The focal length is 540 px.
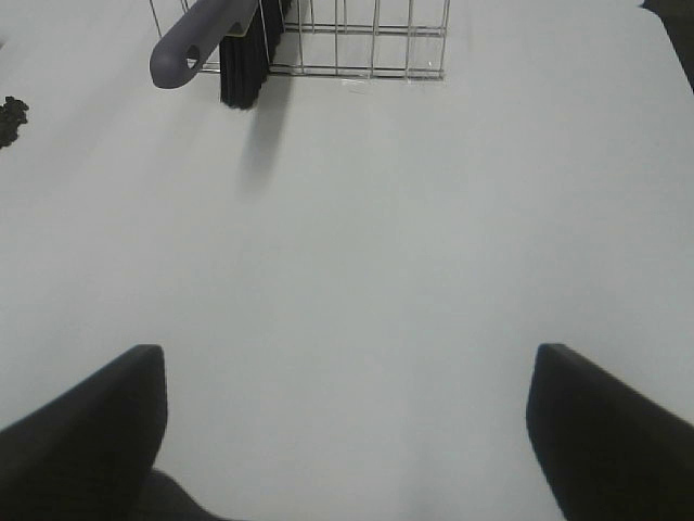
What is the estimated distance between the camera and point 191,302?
0.42 metres

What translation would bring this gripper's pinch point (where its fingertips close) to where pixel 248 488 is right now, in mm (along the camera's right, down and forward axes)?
(-62, 124, 223)

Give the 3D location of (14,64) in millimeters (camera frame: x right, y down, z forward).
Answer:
(-362, -192, 597)

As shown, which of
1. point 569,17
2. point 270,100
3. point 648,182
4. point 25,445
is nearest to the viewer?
point 25,445

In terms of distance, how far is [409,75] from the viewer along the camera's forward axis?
0.58 metres

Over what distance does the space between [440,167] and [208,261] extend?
0.22 m

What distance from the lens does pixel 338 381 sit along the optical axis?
382mm

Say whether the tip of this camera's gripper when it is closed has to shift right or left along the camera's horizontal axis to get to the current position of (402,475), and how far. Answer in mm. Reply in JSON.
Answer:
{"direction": "right", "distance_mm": 35}

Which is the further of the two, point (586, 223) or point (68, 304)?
point (586, 223)

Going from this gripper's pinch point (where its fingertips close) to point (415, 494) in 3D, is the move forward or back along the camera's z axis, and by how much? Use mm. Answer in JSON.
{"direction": "forward", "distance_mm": 219}

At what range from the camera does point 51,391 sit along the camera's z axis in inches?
15.01

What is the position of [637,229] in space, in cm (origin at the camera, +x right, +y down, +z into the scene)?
(24.1, -1.0, 45.5)

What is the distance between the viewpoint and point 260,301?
1.379 feet

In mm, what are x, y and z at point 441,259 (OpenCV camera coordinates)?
(77, 15, 440)

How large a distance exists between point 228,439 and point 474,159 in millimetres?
321

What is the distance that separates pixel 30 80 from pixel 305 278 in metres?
0.39

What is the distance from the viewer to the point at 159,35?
618 mm

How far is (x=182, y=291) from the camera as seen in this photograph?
426mm

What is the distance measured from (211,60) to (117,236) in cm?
24.3

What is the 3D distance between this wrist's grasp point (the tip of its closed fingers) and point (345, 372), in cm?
27.2

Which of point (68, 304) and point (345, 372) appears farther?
point (68, 304)

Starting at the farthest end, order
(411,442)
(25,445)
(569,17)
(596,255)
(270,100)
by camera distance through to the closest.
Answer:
1. (569,17)
2. (270,100)
3. (596,255)
4. (411,442)
5. (25,445)

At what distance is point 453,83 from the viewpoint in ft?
1.88

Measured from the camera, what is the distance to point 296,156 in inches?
20.14

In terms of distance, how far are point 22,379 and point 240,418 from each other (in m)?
0.16

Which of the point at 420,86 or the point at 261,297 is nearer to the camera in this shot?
the point at 261,297

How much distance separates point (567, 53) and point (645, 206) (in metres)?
0.22
